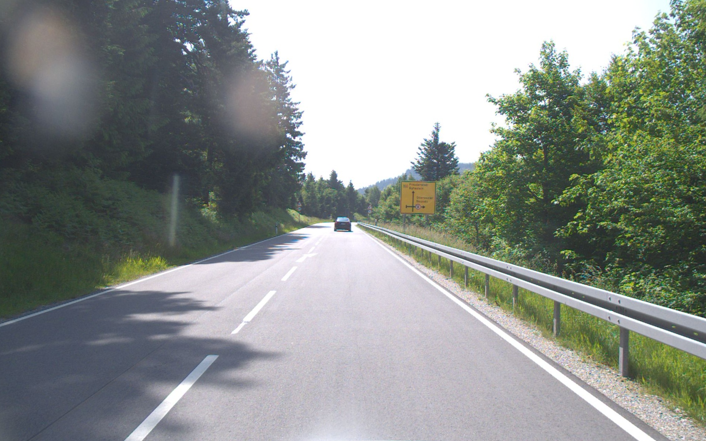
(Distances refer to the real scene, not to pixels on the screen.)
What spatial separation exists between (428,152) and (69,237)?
56672mm

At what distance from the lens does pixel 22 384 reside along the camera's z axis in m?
5.56

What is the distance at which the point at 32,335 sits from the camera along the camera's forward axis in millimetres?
7911

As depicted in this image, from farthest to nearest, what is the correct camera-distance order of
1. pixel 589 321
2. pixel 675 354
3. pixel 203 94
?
pixel 203 94, pixel 589 321, pixel 675 354

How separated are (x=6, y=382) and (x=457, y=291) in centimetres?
877

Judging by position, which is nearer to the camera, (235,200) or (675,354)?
(675,354)

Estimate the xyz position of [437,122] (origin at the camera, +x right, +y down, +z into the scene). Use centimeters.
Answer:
(1035, -1144, 7380)

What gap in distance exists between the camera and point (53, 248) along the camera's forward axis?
656 inches

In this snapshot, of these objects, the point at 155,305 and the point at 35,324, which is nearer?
the point at 35,324

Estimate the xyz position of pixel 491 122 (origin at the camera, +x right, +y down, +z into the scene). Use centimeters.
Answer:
(654, -438, 2839)

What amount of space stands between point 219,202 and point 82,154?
19.9 m

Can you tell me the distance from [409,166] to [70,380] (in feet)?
228

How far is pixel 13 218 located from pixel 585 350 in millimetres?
16253

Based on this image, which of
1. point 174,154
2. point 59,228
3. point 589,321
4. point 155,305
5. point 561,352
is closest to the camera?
point 561,352

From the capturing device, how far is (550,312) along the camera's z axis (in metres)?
8.93

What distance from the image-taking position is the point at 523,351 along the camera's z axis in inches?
273

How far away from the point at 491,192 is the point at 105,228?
57.8 ft

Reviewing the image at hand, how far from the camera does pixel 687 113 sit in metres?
17.0

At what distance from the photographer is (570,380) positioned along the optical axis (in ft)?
18.9

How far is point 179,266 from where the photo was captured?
19291 millimetres

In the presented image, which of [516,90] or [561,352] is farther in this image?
[516,90]

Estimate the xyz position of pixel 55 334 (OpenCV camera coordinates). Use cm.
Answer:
(-394, 144, 805)

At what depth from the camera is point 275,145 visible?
5058 centimetres
